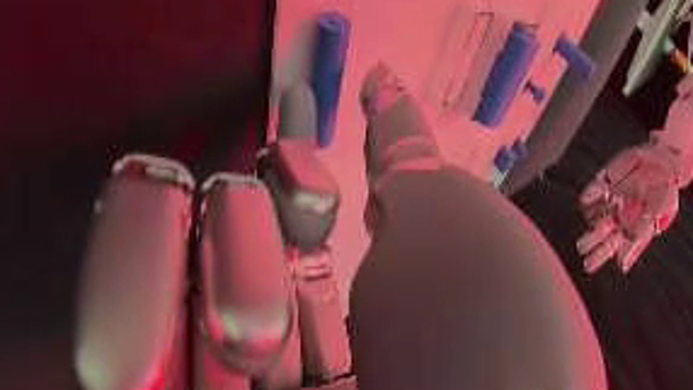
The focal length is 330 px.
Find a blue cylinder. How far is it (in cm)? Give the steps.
Position in the image: (514, 61)
Opposite edges: (482, 124), (530, 28)
Apparent span = sqrt((530 - 482)**2 + (124 - 28)**2) = 107 px
Actual span ~ 6.4 cm
Depth = focal length * actual span / apparent span = 330 * 6.4 / 107 = 19.7 cm
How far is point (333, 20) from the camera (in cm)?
12.1
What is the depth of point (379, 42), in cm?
15.5
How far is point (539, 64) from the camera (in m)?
0.274
